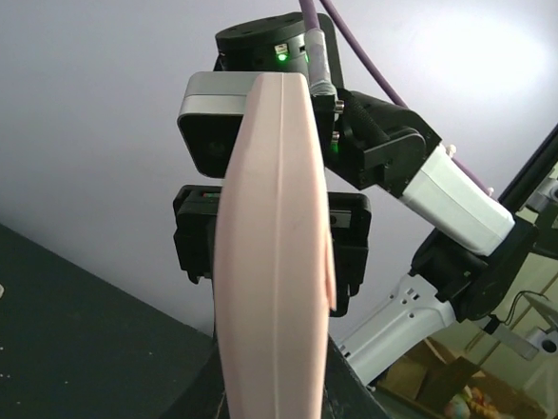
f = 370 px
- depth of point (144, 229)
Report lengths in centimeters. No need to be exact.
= 70
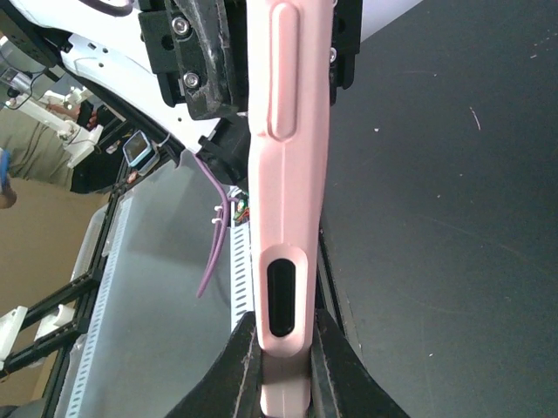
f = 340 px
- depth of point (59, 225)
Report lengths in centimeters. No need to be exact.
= 214
